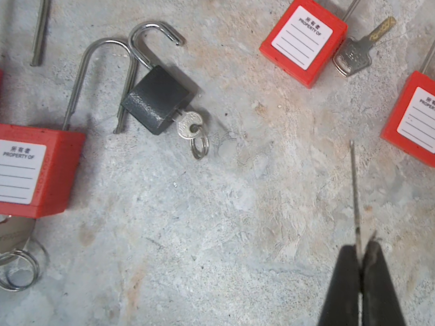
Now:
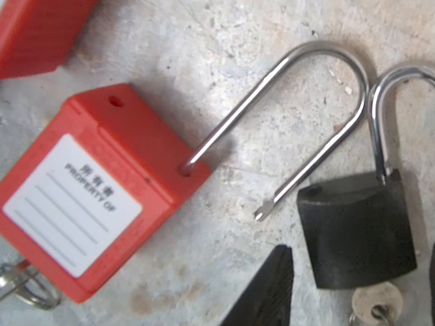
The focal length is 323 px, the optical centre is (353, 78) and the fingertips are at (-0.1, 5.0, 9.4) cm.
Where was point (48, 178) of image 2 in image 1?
out of view
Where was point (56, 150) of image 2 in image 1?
out of view
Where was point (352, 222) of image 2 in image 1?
[145, 90]
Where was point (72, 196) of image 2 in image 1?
[11, 165]
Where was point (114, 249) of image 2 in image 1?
[41, 175]
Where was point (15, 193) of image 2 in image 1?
out of view
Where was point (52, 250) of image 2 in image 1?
[11, 199]
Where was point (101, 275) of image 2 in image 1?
[41, 192]
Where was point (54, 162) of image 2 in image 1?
out of view
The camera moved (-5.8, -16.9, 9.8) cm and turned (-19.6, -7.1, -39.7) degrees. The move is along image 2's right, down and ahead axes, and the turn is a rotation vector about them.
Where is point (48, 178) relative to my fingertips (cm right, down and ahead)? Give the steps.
Match in image 1: out of view, so can't triangulate
Depth ≈ 8.6 cm
Right of the camera ≈ -8.2 cm
Down from the camera ≈ 2.5 cm
From the fingertips = (right, down, depth) − fingertips = (-8.2, 2.5, 8.6) − (-0.1, 5.0, 9.4) = (-8.1, -2.5, -0.8) cm
Between the fingers? no
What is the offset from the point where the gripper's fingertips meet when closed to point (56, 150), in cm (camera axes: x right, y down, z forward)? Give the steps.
Match in image 1: out of view, so can't triangulate
Depth ≈ 8.5 cm
Right of the camera ≈ -7.8 cm
Down from the camera ≈ 1.7 cm
From the fingertips = (right, down, depth) − fingertips = (-7.8, 1.7, 8.5) − (-0.1, 5.0, 9.4) = (-7.7, -3.3, -0.9) cm
Between the fingers? no
